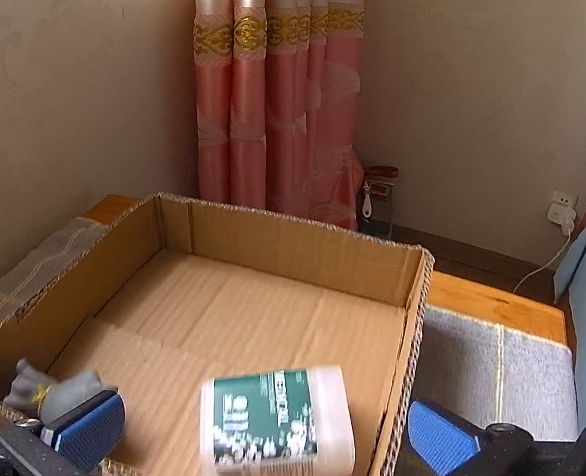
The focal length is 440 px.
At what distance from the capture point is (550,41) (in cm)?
96.2

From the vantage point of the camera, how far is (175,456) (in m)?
0.240

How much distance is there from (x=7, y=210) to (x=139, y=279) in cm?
18.5

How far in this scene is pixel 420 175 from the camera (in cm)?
129.7

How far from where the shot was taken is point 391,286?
36.5 cm

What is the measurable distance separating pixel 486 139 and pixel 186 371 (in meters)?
1.146

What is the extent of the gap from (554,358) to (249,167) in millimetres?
519

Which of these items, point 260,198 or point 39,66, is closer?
point 39,66

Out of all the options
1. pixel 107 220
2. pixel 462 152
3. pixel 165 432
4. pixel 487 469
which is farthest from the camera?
pixel 462 152

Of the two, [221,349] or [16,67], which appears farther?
[16,67]

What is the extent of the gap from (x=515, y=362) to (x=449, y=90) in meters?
0.987

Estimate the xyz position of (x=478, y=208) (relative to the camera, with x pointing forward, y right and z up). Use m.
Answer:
(1.284, 0.568, 0.103)

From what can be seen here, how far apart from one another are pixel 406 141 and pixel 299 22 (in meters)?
0.671

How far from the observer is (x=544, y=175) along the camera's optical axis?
3.785 feet

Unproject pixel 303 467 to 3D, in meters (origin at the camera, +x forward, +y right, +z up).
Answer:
(0.206, 0.007, -0.117)

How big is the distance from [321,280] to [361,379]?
105 millimetres

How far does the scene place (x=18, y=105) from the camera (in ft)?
1.269

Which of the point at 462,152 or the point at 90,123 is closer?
the point at 90,123

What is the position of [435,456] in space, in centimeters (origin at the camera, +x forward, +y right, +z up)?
(10.4, 3.9, -5.7)

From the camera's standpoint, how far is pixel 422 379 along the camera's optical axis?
321 mm

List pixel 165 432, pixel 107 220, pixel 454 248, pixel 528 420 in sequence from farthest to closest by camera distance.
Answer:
pixel 454 248 → pixel 107 220 → pixel 528 420 → pixel 165 432

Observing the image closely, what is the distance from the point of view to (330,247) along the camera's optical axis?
36.5cm

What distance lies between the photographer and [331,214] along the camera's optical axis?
107.0 centimetres
